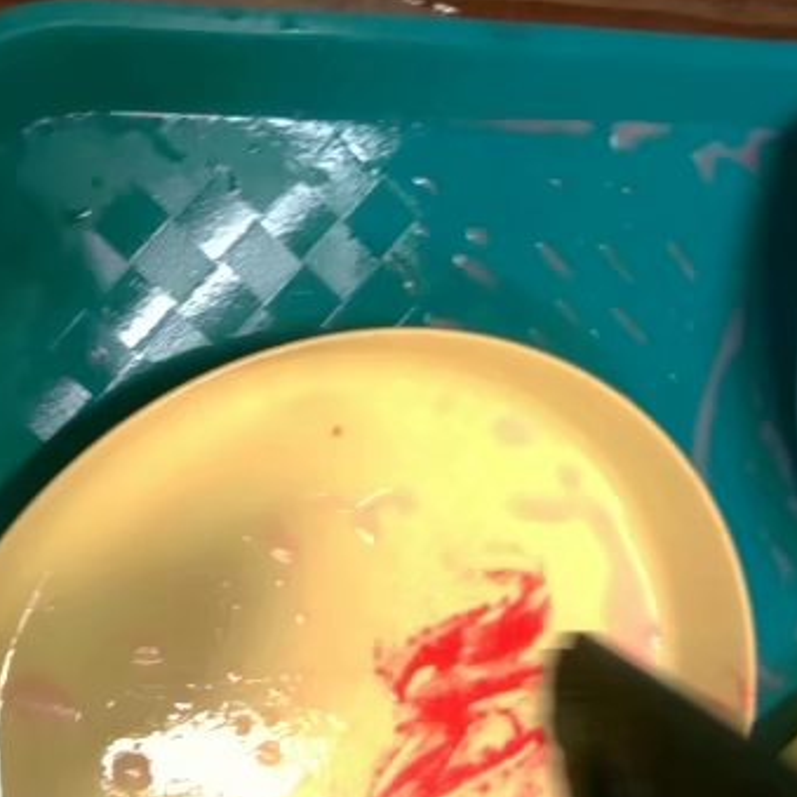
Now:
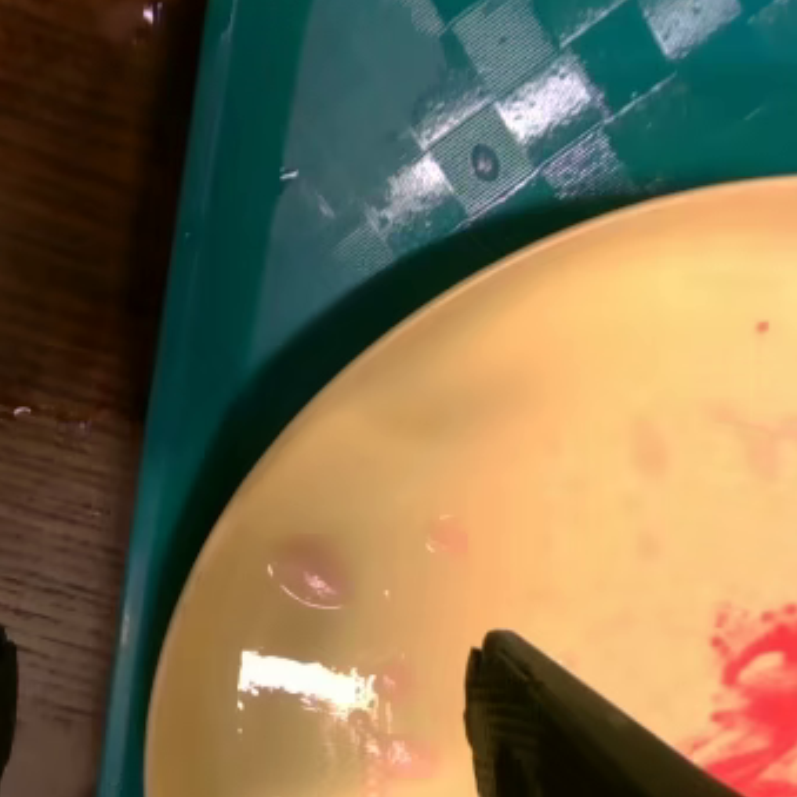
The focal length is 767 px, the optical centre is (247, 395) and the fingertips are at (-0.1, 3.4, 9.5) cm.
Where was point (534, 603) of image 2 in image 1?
[233, 678]
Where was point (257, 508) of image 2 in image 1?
out of view
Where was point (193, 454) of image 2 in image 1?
out of view
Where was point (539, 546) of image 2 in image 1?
[224, 635]
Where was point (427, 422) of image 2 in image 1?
[100, 564]
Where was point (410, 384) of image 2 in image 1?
[74, 539]
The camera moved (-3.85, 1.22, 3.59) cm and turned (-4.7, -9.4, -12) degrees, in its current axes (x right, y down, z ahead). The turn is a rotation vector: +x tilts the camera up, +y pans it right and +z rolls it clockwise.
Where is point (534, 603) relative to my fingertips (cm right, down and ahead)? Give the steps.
Same point in image 1: (233, 678)
Lens distortion: small
Without the rotation = (233, 678) rotated by (4.7, 9.4, 12) degrees = (306, 614)
Shift in x = 306 − 534 = -228 px
Pixels from centre = 306 − 247 = 59 px
Depth = (focal length × move right − pixels from centre × move ahead) / shift = (767 × (-3.85) − 59 × 3.59) / (-228) = (-2952.95 − 211.81) / (-228) = -3164.76 / (-228) = 13.9 cm
Right of the camera = (x − centre x) × depth / focal length = (534 − 247) × 13.9 / 767 = 5.2 cm
Down from the camera = (y − centre y) × depth / focal length = (603 − 395) × 13.9 / 767 = 3.8 cm
Offset = (right, down, depth) − fingertips = (5.2, 3.8, 13.9) − (-0.1, 3.4, 9.5) = (5.3, 0.4, 4.4) cm
Between the fingers? no
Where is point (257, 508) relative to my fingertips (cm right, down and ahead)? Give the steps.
Same point in image 1: out of view, so can't triangulate
Depth ≈ 12.4 cm
Right of the camera = (x − centre x) × depth / focal length = (257 − 247) × 12.4 / 767 = 0.2 cm
Down from the camera = (y − centre y) × depth / focal length = (508 − 395) × 12.4 / 767 = 1.8 cm
Offset = (right, down, depth) − fingertips = (0.2, 1.8, 12.4) − (-0.1, 3.4, 9.5) = (0.3, -1.6, 2.9) cm
Between the fingers? no
